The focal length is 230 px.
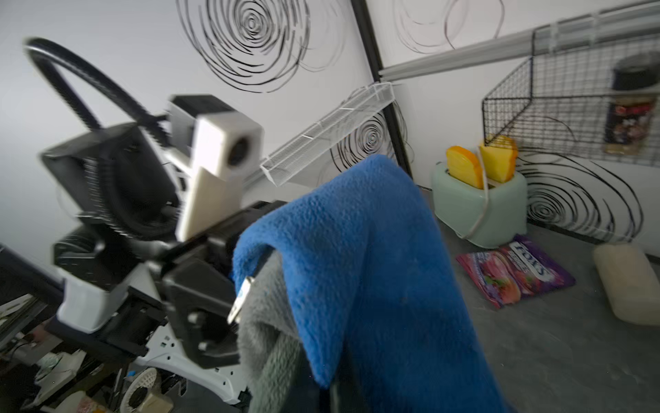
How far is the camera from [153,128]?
0.150 meters

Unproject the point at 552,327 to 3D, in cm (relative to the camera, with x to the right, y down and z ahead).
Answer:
(43.5, 21.6, 43.6)

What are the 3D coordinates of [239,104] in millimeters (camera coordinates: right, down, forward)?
(-221, -249, 609)

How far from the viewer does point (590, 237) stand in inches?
20.75

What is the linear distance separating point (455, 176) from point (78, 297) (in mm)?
724

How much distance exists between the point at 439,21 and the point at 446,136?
11.20 inches

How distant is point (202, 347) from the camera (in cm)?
13.5

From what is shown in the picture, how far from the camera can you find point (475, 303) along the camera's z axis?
0.523 metres

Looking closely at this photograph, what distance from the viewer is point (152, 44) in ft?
1.636

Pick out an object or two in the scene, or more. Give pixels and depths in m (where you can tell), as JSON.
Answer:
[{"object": "rough beige roll", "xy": [627, 285]}, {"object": "mint toaster", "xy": [483, 211], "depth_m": 0.525}, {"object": "glossy candy bag", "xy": [514, 276], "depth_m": 0.496}]

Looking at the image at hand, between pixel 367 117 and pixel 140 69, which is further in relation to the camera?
pixel 367 117

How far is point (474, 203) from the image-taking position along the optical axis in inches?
21.28

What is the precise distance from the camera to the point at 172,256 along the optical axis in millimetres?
146

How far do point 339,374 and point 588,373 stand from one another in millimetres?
569

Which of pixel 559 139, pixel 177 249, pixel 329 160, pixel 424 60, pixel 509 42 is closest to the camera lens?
pixel 177 249

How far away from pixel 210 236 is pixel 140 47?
1.854ft

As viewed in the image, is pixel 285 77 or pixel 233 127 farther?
pixel 285 77

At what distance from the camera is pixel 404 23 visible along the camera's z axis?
608 millimetres
